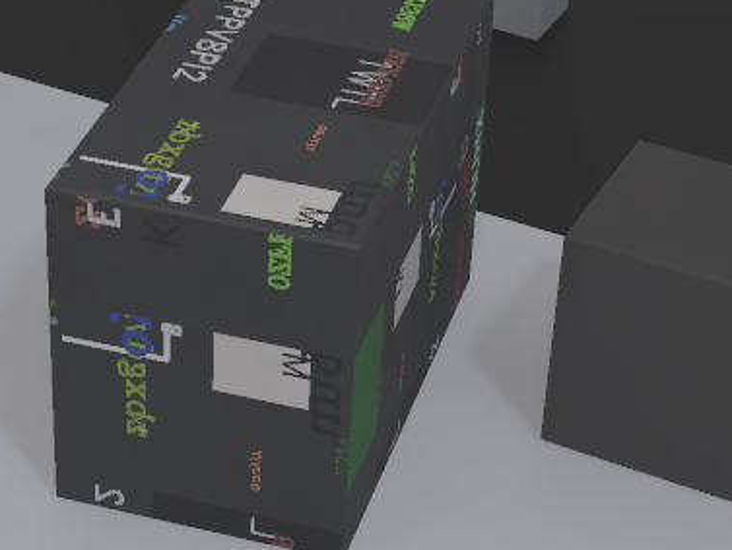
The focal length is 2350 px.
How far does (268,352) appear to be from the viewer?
0.467 m

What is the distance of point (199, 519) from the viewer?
496 millimetres

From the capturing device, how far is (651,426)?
514 mm

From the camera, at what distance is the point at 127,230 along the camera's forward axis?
1.511ft

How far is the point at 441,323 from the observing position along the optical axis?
0.554 meters

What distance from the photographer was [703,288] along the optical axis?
0.490 m

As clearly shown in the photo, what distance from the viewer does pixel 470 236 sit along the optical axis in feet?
1.871

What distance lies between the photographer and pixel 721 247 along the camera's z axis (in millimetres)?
497
